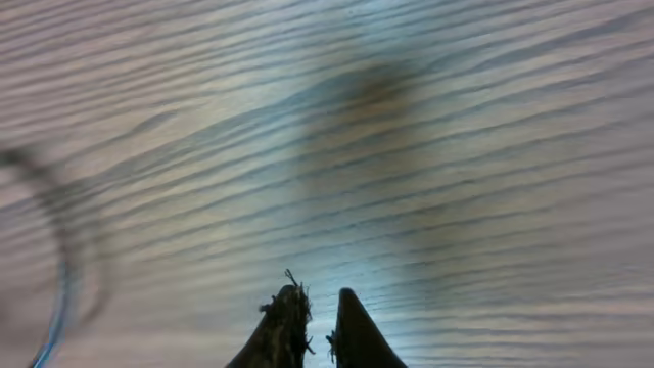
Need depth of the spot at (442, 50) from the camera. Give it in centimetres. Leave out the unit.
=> 12.9
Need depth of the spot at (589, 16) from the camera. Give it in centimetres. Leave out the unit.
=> 12.0
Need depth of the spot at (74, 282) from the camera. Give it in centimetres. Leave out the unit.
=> 19.2
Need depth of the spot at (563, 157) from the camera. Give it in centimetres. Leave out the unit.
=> 13.6
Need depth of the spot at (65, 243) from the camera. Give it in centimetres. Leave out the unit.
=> 18.3
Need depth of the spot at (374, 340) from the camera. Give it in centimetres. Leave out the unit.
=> 6.3
